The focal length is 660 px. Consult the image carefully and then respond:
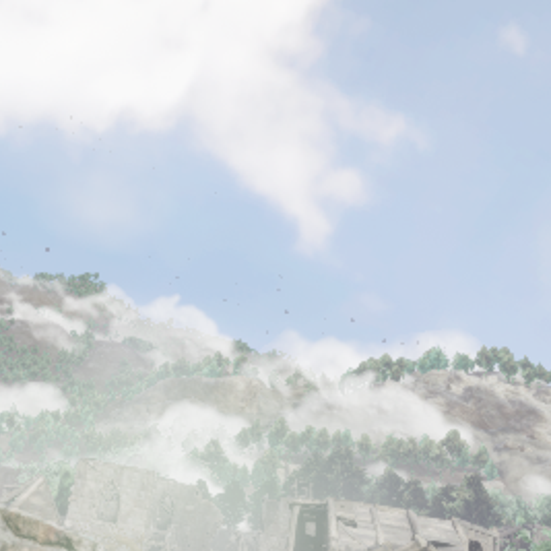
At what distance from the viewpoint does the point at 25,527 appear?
329cm

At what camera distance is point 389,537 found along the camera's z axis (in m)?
39.4

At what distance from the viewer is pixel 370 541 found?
3855cm

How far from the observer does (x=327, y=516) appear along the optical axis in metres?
41.1

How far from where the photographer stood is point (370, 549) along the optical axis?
32615 millimetres

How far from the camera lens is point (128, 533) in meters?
47.7

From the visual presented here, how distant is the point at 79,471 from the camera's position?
4898cm

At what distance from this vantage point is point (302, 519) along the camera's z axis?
47173 millimetres

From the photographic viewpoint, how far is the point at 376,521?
4099cm
